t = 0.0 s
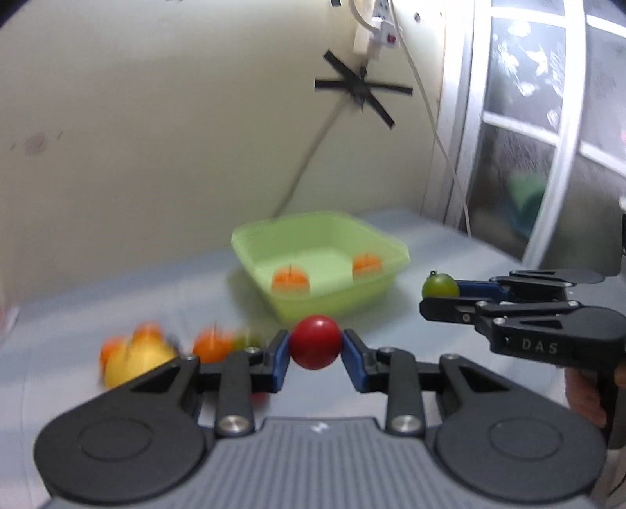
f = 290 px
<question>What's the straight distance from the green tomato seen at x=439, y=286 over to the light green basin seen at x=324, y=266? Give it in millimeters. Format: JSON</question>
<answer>{"answer_mm": 226}</answer>
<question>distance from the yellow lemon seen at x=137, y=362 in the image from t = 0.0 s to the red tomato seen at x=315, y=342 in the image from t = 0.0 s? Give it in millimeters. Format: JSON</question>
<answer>{"answer_mm": 136}</answer>
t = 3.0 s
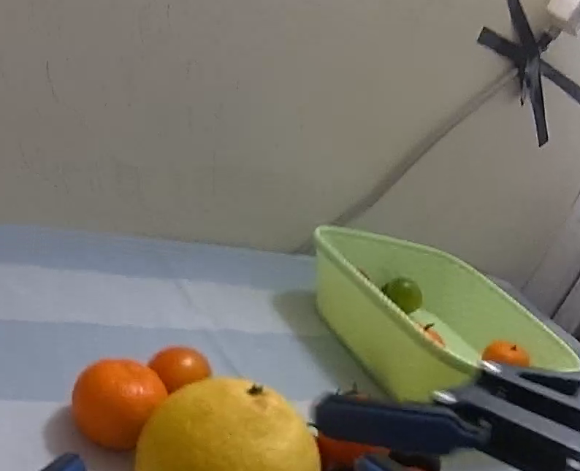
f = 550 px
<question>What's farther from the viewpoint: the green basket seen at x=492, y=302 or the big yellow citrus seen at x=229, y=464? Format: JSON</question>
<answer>{"answer": "green basket"}</answer>
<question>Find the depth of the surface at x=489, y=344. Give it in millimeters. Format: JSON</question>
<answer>{"answer_mm": 389}</answer>
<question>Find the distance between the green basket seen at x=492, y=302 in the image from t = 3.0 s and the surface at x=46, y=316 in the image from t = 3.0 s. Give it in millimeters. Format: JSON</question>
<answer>{"answer_mm": 345}</answer>
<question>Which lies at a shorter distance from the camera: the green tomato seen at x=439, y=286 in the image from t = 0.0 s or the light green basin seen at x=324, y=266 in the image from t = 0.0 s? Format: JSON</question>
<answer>{"answer": "green tomato"}</answer>
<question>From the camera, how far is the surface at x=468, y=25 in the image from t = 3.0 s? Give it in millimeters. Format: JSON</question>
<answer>{"answer_mm": 465}</answer>
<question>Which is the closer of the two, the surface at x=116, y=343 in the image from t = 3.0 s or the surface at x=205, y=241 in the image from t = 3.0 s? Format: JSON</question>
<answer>{"answer": "surface at x=116, y=343 in the image from t = 3.0 s"}</answer>
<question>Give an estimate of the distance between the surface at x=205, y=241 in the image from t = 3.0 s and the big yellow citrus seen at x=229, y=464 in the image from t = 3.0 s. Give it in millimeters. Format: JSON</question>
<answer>{"answer_mm": 305}</answer>
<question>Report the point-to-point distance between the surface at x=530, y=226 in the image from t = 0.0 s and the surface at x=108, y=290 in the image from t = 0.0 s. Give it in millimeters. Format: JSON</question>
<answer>{"answer_mm": 803}</answer>
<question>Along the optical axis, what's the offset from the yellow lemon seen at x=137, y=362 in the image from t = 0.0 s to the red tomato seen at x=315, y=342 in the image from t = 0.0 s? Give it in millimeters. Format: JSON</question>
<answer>{"answer_mm": -37}</answer>
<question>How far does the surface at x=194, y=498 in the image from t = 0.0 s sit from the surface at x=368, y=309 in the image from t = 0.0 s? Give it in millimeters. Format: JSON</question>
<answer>{"answer_mm": 300}</answer>
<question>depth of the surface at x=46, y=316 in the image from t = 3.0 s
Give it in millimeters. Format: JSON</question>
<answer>{"answer_mm": 261}</answer>
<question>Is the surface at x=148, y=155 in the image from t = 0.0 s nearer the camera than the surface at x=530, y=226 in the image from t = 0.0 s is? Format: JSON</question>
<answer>{"answer": true}</answer>
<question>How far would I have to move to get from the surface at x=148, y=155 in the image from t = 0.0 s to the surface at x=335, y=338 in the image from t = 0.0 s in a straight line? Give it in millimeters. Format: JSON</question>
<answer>{"answer_mm": 351}</answer>
